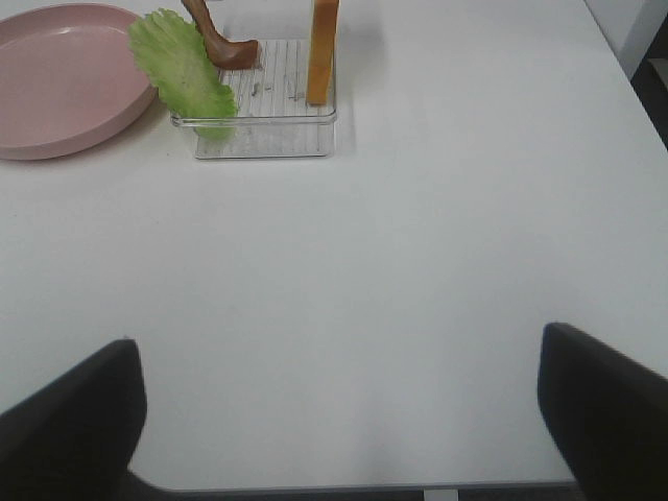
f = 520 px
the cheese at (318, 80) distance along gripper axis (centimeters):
37.6
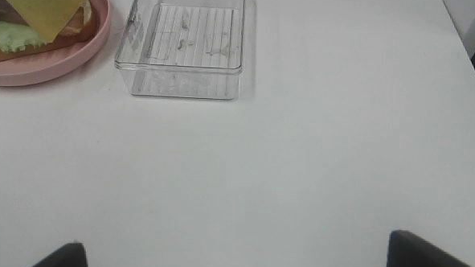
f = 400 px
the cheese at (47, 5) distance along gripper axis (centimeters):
38.6
